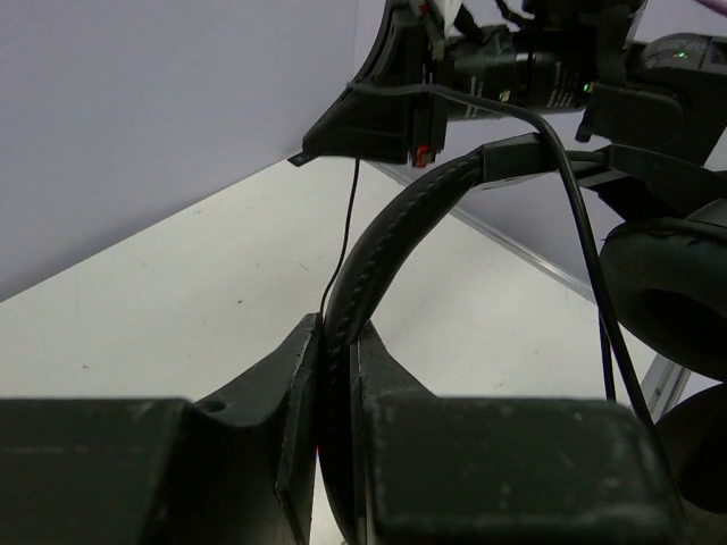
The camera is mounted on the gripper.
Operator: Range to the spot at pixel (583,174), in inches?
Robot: Its depth is about 5.8 inches.
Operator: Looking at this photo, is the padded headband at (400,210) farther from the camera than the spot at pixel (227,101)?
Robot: no
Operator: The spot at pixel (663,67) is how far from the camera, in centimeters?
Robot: The depth is 25.4 centimeters.
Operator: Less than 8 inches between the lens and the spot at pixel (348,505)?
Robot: yes
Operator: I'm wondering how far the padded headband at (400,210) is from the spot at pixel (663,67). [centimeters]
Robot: Around 23.5 centimeters.
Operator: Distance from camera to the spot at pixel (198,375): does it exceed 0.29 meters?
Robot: yes
